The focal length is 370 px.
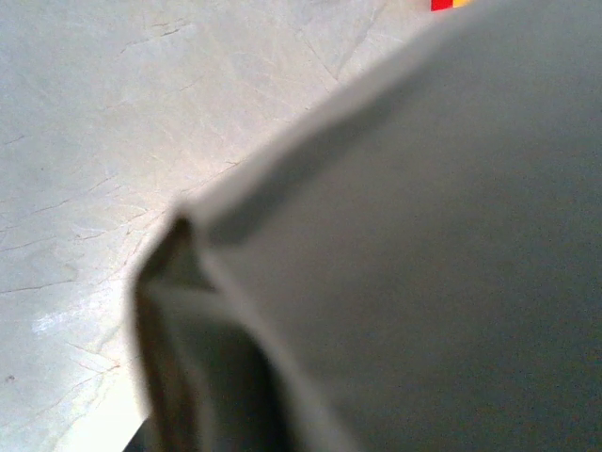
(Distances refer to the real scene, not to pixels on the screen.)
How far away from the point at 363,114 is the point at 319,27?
62mm

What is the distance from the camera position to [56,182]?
0.597 ft

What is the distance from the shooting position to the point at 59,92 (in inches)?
6.75

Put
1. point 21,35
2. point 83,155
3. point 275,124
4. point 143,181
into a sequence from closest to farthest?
point 21,35 < point 83,155 < point 143,181 < point 275,124

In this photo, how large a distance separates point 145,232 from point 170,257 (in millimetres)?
23

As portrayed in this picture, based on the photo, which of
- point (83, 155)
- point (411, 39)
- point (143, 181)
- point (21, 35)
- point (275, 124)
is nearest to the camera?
point (21, 35)

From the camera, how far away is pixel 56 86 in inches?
6.69

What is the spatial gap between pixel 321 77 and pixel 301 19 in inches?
1.48

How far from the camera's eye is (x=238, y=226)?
23.4 centimetres

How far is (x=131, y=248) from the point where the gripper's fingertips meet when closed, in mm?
156

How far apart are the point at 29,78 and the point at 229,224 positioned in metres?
0.124

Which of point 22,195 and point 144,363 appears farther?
point 144,363

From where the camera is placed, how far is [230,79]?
0.215 m

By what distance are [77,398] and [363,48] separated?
29.6 cm

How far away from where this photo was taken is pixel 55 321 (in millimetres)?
203

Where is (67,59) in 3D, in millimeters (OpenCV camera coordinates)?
(-106, -77, 169)

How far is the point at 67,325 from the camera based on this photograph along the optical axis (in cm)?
20.7

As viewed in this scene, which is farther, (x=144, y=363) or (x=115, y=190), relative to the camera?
(x=144, y=363)

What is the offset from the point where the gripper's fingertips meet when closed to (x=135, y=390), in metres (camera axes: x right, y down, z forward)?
(-0.108, 0.074, 0.153)

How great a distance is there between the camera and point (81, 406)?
8.95 inches

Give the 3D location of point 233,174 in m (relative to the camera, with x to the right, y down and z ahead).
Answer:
(-0.039, -0.033, 0.235)

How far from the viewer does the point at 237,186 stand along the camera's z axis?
0.775 feet

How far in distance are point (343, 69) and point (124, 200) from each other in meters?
0.168

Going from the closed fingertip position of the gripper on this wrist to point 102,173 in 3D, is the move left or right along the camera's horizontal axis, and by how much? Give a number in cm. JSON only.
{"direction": "left", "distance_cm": 10.2}

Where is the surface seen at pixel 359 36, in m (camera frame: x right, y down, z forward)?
(0.045, -0.132, 0.255)

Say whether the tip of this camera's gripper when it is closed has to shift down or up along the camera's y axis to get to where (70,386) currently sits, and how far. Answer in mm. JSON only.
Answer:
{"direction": "down", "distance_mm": 60}

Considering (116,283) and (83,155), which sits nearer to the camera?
(83,155)
